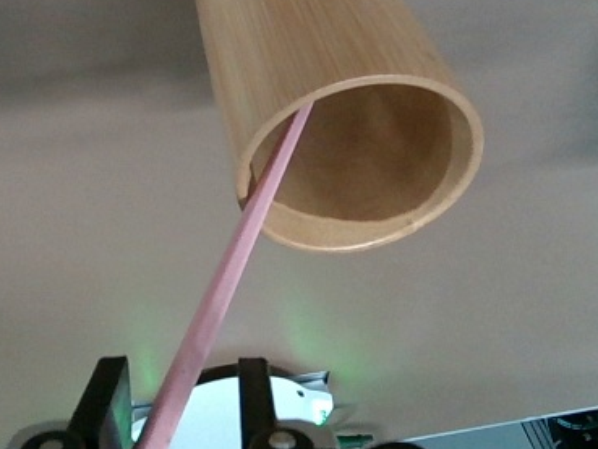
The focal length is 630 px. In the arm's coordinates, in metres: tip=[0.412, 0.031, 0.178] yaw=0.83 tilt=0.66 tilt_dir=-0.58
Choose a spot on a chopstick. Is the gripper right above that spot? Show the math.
Chopstick: pixel (209, 328)
Spot straight below the gripper: (152, 23)
Gap right in the picture ≈ 0.008 m
Gap up in the picture ≈ 0.014 m (measured in the arm's xy plane; from this camera angle, the point appears below the landing spot)
Picture right, in the arm's axes = (cos(yaw), sin(yaw)) = (cos(0.83), sin(0.83)) = (0.675, 0.738)
Picture up, in the arm's axes = (-sin(yaw), cos(yaw)) = (-0.738, 0.675)
Move = gap right * picture right + gap up * picture up = 0.008 * (0.675, 0.738) + 0.014 * (-0.738, 0.675) = (-0.005, 0.015) m
Target = tip + move = (0.412, 0.031) + (-0.005, 0.015) = (0.407, 0.046) m
Length of the move = sqrt((-0.005)^2 + 0.015^2) = 0.016 m
Lined up (within 0.02 m)? 0.016 < 0.02, so yes
